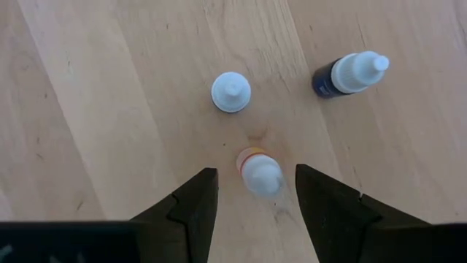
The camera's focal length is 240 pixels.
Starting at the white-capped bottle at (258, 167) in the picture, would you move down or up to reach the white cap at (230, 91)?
up
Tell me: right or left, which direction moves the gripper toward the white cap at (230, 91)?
left
